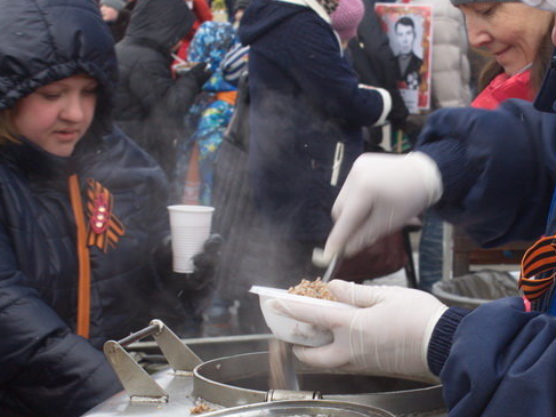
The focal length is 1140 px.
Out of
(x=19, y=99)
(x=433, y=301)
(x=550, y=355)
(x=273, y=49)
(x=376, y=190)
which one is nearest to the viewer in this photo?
(x=550, y=355)

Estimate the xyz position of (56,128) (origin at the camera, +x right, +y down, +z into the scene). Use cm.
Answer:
(-49, -18, 263)

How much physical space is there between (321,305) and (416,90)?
5.55 m

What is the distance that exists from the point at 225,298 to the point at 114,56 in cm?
207

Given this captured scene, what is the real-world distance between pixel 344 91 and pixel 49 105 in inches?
107

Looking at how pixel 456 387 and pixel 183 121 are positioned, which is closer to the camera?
pixel 456 387

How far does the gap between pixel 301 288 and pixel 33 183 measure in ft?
3.87

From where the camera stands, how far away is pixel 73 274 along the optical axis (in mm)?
2693

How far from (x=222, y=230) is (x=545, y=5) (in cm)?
401

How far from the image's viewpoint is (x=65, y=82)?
103 inches

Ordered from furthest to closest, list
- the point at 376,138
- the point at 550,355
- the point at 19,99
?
1. the point at 376,138
2. the point at 19,99
3. the point at 550,355

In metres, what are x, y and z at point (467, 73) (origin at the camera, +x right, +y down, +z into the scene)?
(1.27, -0.91, 7.62)

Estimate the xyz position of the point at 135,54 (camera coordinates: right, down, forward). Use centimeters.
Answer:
(-85, -92, 702)

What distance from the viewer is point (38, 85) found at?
8.36ft

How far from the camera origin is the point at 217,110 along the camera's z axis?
6.88m

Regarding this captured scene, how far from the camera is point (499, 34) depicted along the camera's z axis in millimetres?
2354

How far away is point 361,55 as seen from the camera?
6.37 metres

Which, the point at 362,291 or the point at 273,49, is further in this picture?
the point at 273,49

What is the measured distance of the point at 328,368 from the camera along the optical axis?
148cm

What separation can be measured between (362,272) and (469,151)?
276cm

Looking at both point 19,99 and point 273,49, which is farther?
point 273,49

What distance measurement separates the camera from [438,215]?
7.37 feet

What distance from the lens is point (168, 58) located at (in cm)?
724
